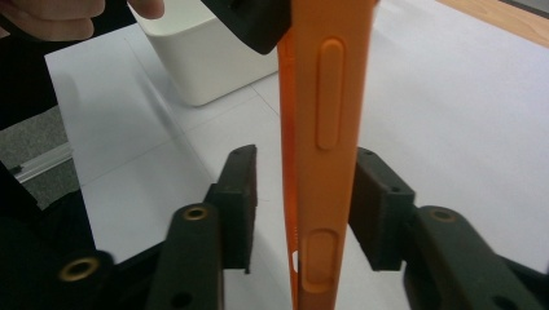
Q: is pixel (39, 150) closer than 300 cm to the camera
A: yes
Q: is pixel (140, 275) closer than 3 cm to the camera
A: no
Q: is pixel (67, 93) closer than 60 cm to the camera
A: yes
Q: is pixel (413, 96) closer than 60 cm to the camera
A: yes
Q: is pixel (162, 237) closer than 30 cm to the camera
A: yes
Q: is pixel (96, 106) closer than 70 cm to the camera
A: yes
